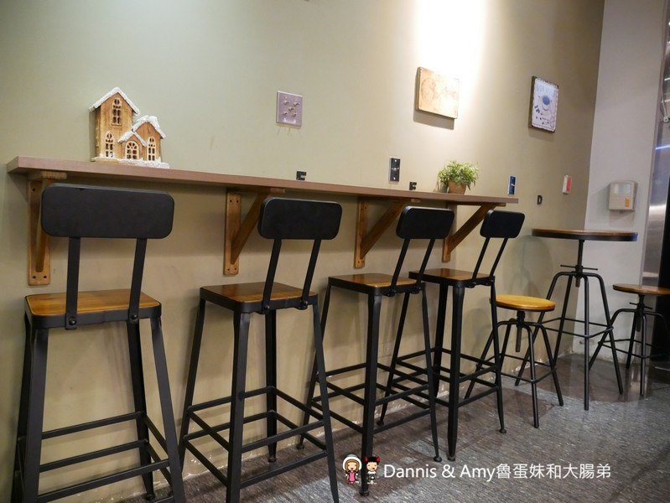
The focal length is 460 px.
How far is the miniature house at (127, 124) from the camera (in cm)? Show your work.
Endpoints: (118, 87), (118, 162)
True span ≈ 22.7 cm
Span in pixels = 162 − 87 = 75 px
Distance from the camera = focal length × true span ÷ span in pixels = 460 × 22.7 ÷ 75 = 139.2 cm
